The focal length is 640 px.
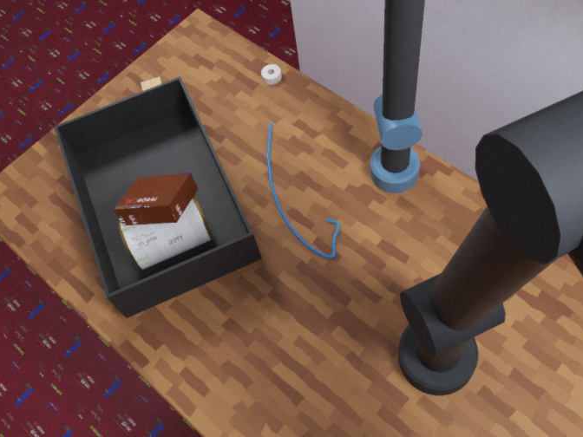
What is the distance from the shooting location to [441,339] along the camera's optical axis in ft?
2.020

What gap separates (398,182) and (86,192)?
457 mm

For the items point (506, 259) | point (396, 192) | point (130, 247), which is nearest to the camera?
point (506, 259)

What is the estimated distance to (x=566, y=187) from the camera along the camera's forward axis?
292mm

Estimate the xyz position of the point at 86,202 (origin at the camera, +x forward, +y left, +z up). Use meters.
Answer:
(0.927, 0.293, 0.023)

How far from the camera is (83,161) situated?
1.009 m

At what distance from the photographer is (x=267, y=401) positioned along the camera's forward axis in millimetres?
803

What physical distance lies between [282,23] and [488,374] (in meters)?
1.577

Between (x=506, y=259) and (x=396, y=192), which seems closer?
(x=506, y=259)

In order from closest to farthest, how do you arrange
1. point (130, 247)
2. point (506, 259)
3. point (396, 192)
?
point (506, 259) < point (130, 247) < point (396, 192)

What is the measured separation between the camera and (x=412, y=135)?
811 millimetres

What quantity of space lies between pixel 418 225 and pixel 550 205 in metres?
0.605

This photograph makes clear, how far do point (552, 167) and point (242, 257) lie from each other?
614mm

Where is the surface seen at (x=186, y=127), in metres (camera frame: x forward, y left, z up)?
(1.020, 0.165, 0.144)

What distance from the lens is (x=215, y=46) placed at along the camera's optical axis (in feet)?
3.610

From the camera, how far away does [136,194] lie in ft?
2.806

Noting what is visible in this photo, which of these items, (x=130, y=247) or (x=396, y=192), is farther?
(x=396, y=192)

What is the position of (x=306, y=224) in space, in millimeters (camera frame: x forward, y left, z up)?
(917, -22, -8)

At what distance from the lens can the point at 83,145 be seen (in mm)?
1005

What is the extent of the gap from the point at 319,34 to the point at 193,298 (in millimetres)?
736

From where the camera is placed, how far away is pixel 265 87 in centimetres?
104.5

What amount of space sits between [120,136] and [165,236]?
0.250m
